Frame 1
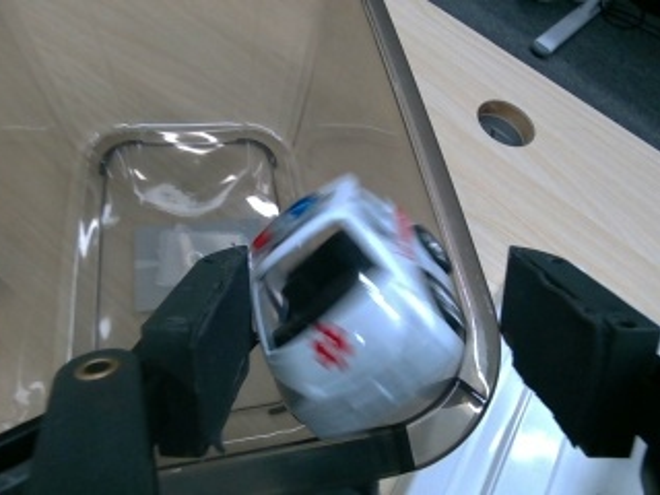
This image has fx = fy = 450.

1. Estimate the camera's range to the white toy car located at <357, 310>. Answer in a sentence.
The white toy car located at <357, 310> sits about 8.9 cm away.
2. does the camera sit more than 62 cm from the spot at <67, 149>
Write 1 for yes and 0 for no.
0
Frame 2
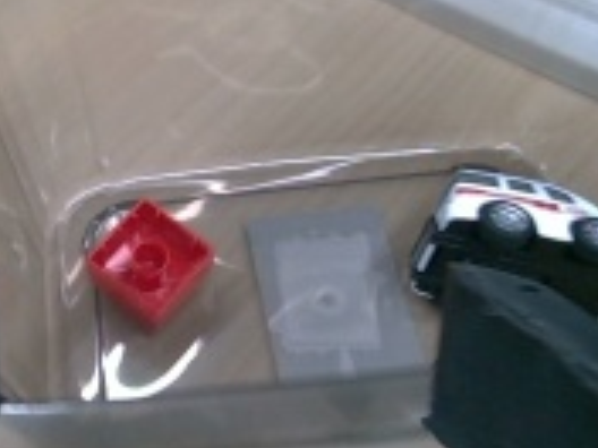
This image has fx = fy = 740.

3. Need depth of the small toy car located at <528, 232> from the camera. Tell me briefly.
24.5 cm.
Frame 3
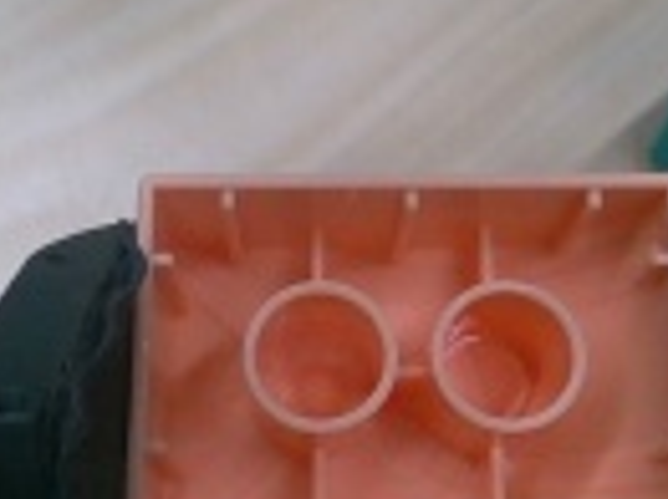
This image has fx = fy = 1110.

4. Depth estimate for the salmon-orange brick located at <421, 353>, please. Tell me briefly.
Looks like 10.3 cm.
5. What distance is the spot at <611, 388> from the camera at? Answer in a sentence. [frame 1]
The depth is 6.7 cm.
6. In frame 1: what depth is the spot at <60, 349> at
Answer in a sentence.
It's roughly 21.6 cm from the lens.
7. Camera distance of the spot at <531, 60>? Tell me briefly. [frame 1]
About 146.2 cm from the camera.
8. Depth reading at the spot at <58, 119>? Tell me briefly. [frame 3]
Maybe 18.8 cm.
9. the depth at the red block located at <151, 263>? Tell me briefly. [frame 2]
25.2 cm.
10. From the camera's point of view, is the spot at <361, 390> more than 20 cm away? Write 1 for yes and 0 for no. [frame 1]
0
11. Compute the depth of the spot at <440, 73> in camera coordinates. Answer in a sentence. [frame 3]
The spot at <440, 73> sits about 19.2 cm away.
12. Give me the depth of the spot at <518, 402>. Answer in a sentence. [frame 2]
It's roughly 8.7 cm from the lens.
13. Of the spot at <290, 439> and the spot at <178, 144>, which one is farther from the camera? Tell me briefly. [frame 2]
Looks like the spot at <178, 144>.
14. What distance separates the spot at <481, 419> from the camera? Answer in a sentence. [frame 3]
It's 9.3 cm away.
